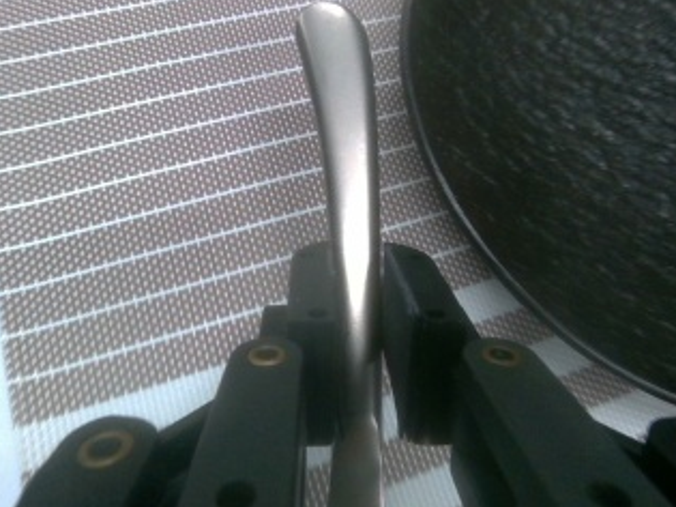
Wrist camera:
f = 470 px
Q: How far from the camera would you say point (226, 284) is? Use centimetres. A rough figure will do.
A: 13 centimetres
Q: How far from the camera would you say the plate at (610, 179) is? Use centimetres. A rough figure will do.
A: 15 centimetres
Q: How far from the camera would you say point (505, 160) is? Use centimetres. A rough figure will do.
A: 14 centimetres
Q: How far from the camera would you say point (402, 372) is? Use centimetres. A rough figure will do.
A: 8 centimetres
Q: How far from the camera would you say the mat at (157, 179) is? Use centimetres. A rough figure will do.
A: 14 centimetres
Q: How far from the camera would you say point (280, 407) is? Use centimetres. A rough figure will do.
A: 6 centimetres
